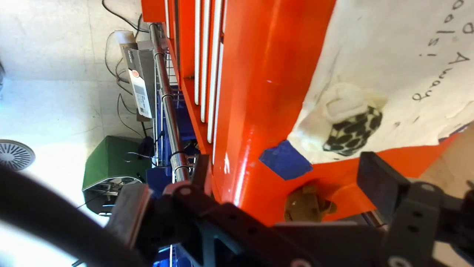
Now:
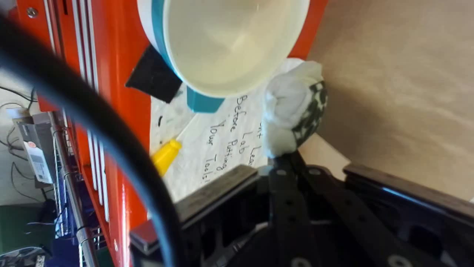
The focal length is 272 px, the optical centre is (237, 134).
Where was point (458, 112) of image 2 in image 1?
out of view
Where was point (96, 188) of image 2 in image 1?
[198, 102]
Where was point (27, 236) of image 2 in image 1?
[127, 164]
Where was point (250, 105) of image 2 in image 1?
out of view
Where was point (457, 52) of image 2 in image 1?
out of view
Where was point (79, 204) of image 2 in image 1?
[175, 129]
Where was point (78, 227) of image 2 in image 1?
[173, 153]
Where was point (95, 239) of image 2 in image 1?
[190, 169]
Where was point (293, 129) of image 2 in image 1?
moved
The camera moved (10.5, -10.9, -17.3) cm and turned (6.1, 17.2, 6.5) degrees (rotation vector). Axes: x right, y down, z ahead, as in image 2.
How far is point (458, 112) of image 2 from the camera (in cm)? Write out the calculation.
In image 1: out of view, so can't triangulate
Estimated depth ≈ 43.8 cm
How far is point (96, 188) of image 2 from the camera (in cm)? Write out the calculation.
In image 1: (198, 102)
Lens distortion: small
Without the rotation = (198, 102) rotated by (-6.1, -17.2, -6.5) degrees = (107, 140)
Shift in y = 140 - 188 = -48 px
Pixels from centre = 140 - 134 = 6 px
Depth = (focal length · move down - pixels from centre · move ahead) / shift = (272 · (-10.9) - 6 · (-17.3)) / (-48) = (-2964.8 - (-103.8)) / (-48) = -2861 / (-48) = 59.6 cm
